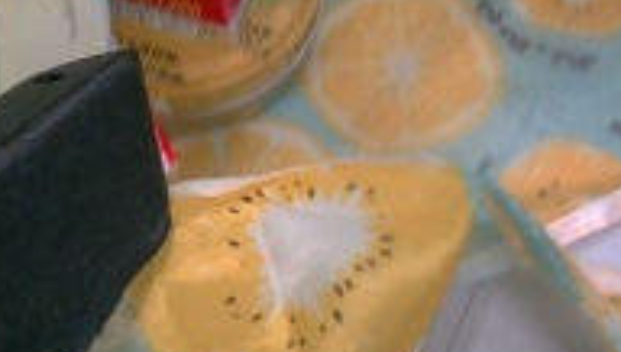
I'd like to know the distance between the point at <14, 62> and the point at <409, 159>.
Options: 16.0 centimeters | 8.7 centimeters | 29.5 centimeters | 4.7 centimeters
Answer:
8.7 centimeters
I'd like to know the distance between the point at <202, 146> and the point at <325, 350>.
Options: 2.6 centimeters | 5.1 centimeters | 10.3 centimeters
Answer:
10.3 centimeters
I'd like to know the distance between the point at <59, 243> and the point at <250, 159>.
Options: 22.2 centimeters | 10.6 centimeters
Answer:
10.6 centimeters
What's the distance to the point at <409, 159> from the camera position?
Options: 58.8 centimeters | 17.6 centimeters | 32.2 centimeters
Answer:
17.6 centimeters
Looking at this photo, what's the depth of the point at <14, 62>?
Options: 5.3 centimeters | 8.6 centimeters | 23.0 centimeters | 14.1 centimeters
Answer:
14.1 centimeters
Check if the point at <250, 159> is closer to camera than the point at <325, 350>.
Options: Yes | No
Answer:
No
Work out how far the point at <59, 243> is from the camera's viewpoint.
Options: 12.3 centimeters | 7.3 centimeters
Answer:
7.3 centimeters
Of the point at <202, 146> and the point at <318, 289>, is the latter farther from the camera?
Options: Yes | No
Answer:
No
